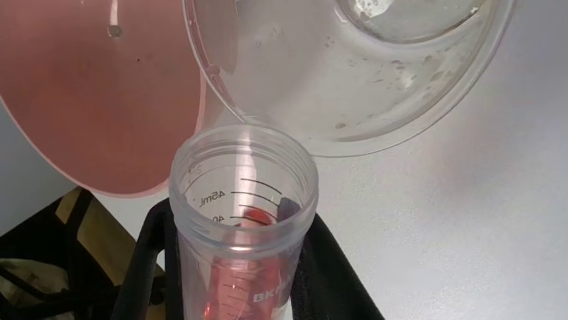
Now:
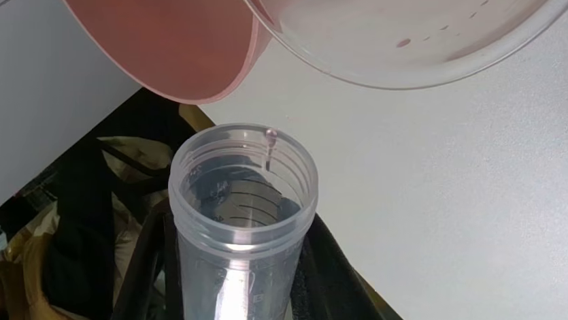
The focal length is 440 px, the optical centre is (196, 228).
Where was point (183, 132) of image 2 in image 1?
[82, 260]
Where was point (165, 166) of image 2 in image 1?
[60, 291]
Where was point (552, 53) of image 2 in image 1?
[424, 170]
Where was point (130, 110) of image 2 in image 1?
[27, 233]
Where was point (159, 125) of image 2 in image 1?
[56, 249]
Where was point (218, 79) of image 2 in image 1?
[153, 175]
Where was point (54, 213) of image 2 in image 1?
out of view
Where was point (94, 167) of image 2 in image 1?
out of view
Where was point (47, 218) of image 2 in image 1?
out of view
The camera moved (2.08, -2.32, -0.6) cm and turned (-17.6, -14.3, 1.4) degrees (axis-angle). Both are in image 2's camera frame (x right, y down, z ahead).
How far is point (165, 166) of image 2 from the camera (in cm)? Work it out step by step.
In image 1: (60, 291)
Lens distortion: small
Without the rotation = (60, 291) rotated by (17.6, 14.3, -1.4) degrees = (174, 156)
Disparity in y = 156 - 166 = -10 px
Pixels from centre = 156 - 228 = -72 px
Depth = (focal length × move down - pixels from centre × move ahead) / disparity = (440 × (-2.32) - (-72) × (-0.6)) / (-10) = (-1020.8 - 43.2) / (-10) = -1064 / (-10) = 106.4 cm
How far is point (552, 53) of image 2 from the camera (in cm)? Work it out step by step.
In image 1: (424, 170)
Lens distortion: small
Without the rotation = (424, 170) rotated by (17.6, 14.3, -1.4) degrees = (623, -17)
Disparity in x = 623 - 552 = 71 px
Pixels from centre = 623 - 196 = 427 px
Depth = (focal length × move right - pixels from centre × move ahead) / disparity = (440 × 2.08 - 427 × (-0.6)) / 71 = (915.2 - (-256.2)) / 71 = 1171.4 / 71 = 16.5 cm
